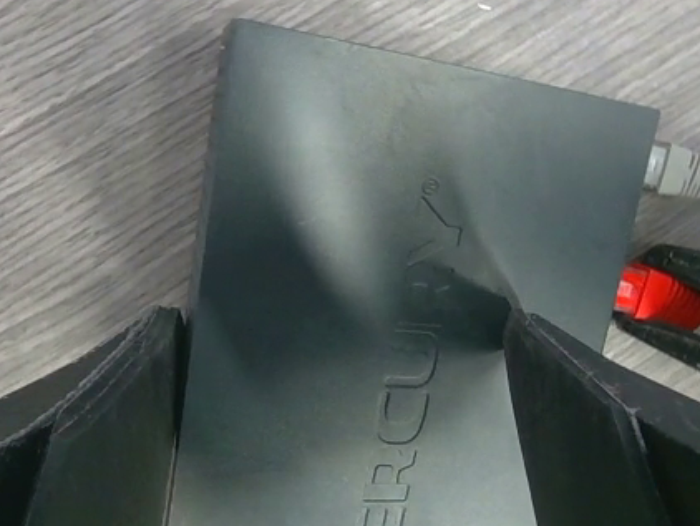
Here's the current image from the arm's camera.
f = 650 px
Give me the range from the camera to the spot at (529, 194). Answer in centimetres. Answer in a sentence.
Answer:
Looking through the camera, the spot at (529, 194) is about 14.2 cm away.
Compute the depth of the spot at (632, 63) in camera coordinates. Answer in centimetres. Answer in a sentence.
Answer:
The spot at (632, 63) lies at roughly 16.7 cm from the camera.
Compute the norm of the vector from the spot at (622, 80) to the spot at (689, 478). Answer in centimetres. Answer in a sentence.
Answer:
The direct distance between the spot at (622, 80) and the spot at (689, 478) works out to 12.7 cm.
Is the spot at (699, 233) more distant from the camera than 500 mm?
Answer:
No
